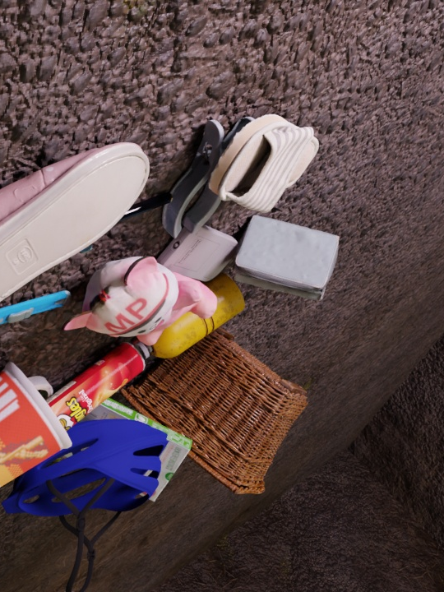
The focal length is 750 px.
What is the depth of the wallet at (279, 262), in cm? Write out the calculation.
Endpoints: (238, 246), (333, 270)
Actual size ≈ 13.5 cm
Size in pixels = sqrt((333 - 238)^2 + (270 - 246)^2) = 98 px
Distance = focal length * actual size / size in pixels = 750 * 13.5 / 98 = 103.3 cm
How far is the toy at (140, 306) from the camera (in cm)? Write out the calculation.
Endpoints: (85, 288), (214, 313)
Actual size ≈ 15.9 cm
Size in pixels = sqrt((214 - 85)^2 + (313 - 288)^2) = 131 px
Distance = focal length * actual size / size in pixels = 750 * 15.9 / 131 = 91.0 cm
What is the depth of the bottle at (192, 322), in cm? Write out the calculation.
Endpoints: (152, 351), (240, 289)
Actual size ≈ 15.4 cm
Size in pixels = sqrt((240 - 152)^2 + (351 - 289)^2) = 108 px
Distance = focal length * actual size / size in pixels = 750 * 15.4 / 108 = 106.9 cm
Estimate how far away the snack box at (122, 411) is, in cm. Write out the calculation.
Endpoints: (104, 401), (169, 481)
Actual size ≈ 15.7 cm
Size in pixels = sqrt((169 - 104)^2 + (481 - 401)^2) = 103 px
Distance = focal length * actual size / size in pixels = 750 * 15.7 / 103 = 114.3 cm
